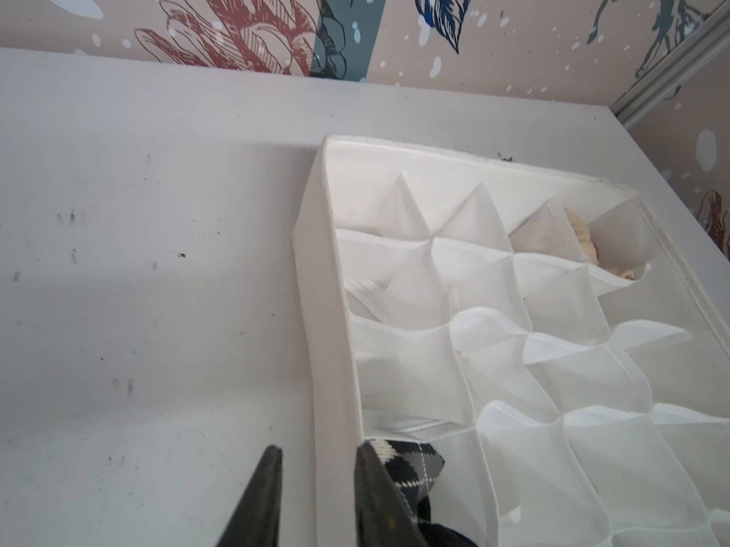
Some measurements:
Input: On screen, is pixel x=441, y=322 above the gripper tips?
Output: Yes.
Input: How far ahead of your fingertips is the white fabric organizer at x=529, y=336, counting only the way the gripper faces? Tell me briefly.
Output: 13.4 centimeters ahead.
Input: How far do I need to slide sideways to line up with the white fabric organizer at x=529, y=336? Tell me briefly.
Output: Something like 16.3 centimeters right.
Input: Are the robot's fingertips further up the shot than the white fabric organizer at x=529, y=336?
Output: No.
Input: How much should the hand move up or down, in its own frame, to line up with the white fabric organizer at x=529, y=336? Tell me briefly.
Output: You'd move 5.8 centimeters down.
